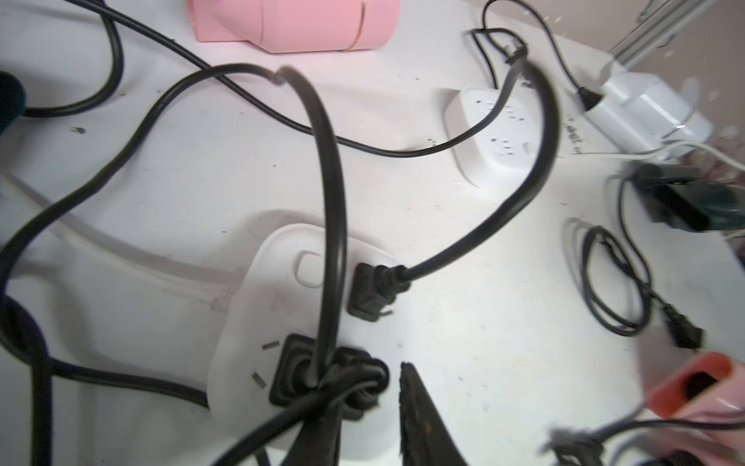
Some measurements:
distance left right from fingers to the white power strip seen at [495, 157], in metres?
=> Should be 0.109 m to the right.
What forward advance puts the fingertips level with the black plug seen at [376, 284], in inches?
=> Close to 1.5 in.
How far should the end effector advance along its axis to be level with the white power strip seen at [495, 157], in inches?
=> Approximately 6.7 in.
